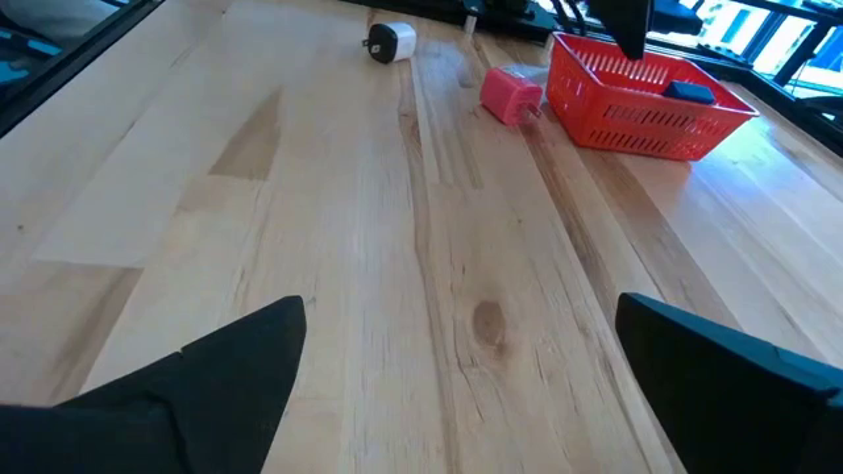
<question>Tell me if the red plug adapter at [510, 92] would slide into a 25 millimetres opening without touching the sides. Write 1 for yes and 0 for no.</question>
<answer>0</answer>
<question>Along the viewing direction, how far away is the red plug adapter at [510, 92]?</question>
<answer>13.4 inches</answer>
